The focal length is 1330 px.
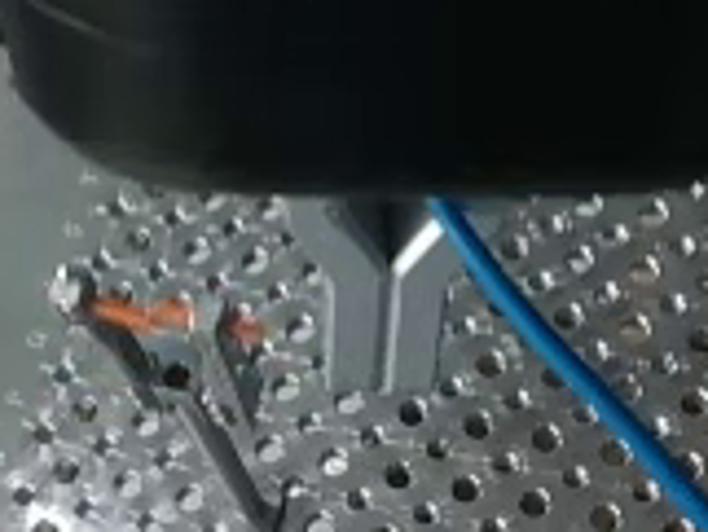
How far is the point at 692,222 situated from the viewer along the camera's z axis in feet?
1.396

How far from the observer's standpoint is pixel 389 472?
15.78 inches

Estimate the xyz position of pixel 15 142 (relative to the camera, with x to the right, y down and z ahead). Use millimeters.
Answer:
(-117, -43, 456)

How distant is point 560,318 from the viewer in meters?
0.419

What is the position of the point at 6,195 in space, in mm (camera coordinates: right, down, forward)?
(-118, -24, 448)

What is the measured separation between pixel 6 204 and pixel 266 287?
0.096 m

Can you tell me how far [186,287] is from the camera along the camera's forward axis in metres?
0.427

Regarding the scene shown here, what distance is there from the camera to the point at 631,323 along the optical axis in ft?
1.360

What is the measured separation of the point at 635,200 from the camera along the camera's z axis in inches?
16.95

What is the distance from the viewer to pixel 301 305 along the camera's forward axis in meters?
0.421

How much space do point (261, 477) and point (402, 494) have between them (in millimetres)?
43

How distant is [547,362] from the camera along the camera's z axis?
1.339ft

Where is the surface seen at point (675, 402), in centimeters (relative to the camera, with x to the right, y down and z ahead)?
(9.5, 4.0, 40.2)

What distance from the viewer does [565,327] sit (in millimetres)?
419
